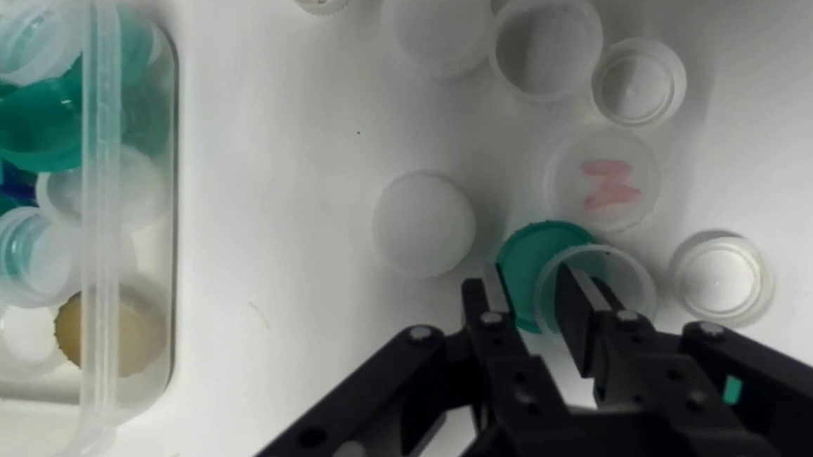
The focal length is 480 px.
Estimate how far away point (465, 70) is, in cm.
18.6
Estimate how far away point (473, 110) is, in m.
0.186
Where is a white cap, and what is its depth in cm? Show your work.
Position in the image: (638, 84)
Edges: (592, 82), (686, 82)
Size in the image = 686 - 592 = 94 px
Actual size ≈ 3.3 cm
Distance = focal length * actual size / size in the image = 480 * 3.3 / 94 = 16.9 cm
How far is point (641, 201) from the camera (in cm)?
16.8
